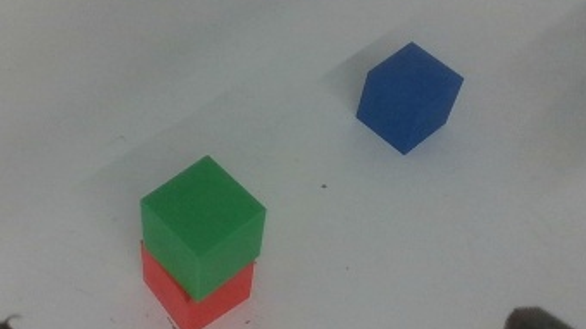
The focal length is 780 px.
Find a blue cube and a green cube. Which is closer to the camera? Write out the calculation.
Blue cube: at (412, 86), depth ≈ 55.0 cm
Green cube: at (202, 211), depth ≈ 42.2 cm
Comparison: 42.2 < 55.0
Closer: green cube
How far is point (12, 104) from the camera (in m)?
0.60
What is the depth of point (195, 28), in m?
0.65
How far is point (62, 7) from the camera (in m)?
0.66
